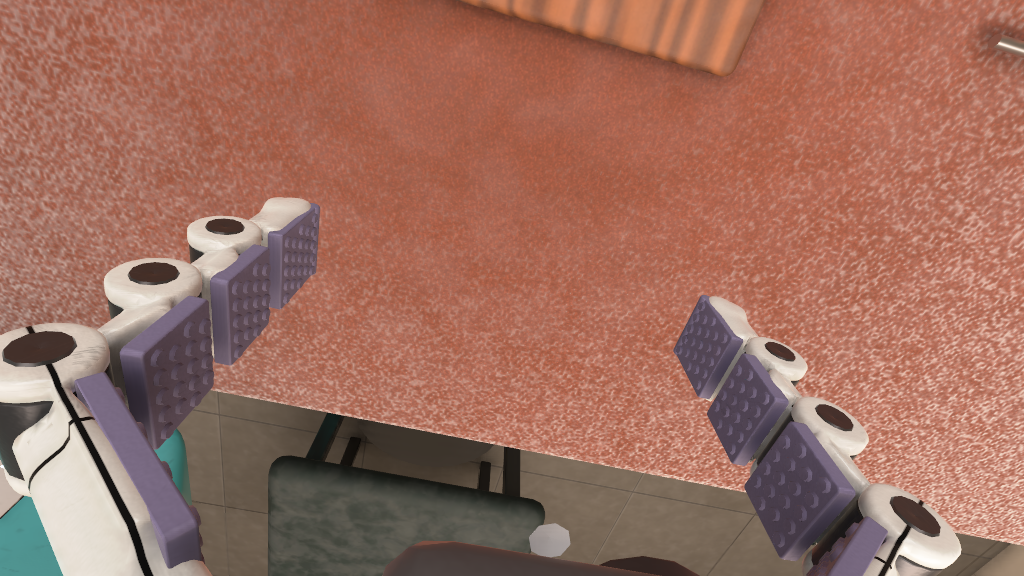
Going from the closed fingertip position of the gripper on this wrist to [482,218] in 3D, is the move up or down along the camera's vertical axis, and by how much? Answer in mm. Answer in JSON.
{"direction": "up", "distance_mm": 52}

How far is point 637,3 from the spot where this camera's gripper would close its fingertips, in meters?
0.23

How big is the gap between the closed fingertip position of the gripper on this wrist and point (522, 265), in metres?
0.25

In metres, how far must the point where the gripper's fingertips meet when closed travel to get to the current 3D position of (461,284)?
0.26

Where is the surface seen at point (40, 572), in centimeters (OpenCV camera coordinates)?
(-33.7, 20.3, 34.6)

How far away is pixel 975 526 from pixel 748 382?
0.68m

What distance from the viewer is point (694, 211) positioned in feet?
1.22

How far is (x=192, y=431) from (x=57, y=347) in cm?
179.2

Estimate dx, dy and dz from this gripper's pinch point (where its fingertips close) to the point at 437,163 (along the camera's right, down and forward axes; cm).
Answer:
(-5.4, -9.0, 20.6)

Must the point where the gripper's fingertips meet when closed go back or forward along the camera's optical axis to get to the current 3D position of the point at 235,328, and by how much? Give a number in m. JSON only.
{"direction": "back", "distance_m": 0.046}

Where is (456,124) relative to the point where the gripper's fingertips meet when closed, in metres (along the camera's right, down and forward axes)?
(-0.039, -0.114, 0.192)

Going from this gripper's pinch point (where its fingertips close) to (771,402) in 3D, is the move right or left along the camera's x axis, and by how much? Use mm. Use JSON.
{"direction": "right", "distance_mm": 60}

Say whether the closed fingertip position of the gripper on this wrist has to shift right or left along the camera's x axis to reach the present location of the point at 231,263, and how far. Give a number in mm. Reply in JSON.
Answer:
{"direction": "left", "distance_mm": 58}

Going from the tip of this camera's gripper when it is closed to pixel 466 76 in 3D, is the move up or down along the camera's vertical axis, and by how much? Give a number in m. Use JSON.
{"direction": "up", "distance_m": 0.141}

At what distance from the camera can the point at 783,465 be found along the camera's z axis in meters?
0.10

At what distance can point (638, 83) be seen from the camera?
1.072 ft

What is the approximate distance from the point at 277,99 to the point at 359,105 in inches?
2.23

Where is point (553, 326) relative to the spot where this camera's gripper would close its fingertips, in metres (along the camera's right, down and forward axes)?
(0.037, 0.036, 0.274)

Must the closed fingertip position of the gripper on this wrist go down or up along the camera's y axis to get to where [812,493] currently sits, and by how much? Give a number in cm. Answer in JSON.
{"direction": "down", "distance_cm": 4.1}

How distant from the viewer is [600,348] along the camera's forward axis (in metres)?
0.43
